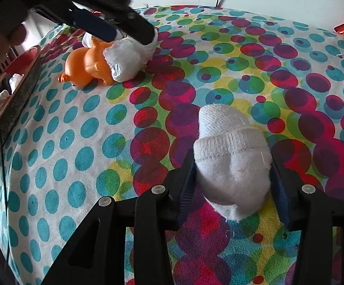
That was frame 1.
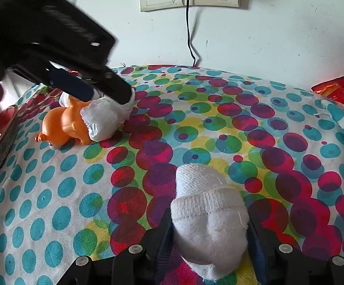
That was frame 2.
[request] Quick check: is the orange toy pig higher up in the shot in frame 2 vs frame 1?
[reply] No
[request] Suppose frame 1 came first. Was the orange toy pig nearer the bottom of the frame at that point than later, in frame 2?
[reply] No
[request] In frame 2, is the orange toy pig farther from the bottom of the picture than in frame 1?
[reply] No
